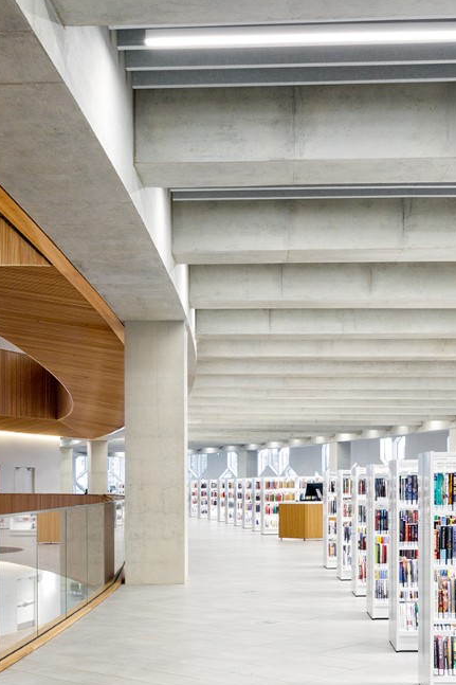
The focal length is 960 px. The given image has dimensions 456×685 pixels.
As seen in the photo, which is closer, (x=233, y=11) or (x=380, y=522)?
(x=233, y=11)

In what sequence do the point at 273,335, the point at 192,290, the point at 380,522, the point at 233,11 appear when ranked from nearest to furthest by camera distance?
the point at 233,11
the point at 380,522
the point at 192,290
the point at 273,335

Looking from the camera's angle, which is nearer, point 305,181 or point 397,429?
point 305,181

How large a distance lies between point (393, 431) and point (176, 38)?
31.5m

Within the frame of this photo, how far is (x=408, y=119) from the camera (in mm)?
7690

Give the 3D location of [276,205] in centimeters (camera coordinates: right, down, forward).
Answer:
(51, -141, 1036)

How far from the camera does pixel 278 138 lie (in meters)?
7.77

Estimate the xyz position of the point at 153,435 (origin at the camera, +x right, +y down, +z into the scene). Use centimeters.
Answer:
(-104, 131, 1338)

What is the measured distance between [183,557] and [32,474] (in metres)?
11.8

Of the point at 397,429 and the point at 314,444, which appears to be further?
the point at 314,444

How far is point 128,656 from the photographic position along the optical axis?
786 centimetres

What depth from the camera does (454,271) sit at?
12.7 meters

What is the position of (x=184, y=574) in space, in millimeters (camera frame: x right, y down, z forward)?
(-618, 3298, 13354)

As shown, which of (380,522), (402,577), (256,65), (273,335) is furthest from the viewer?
(273,335)

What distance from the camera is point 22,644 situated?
8075 millimetres

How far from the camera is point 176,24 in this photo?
5583mm

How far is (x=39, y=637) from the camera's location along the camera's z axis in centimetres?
862

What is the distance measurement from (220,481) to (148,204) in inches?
1279

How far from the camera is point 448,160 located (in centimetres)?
770

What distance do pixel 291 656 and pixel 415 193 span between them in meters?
4.53

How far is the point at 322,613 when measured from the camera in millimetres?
10867

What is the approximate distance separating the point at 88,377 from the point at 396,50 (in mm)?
12344

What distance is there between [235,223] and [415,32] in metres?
4.53
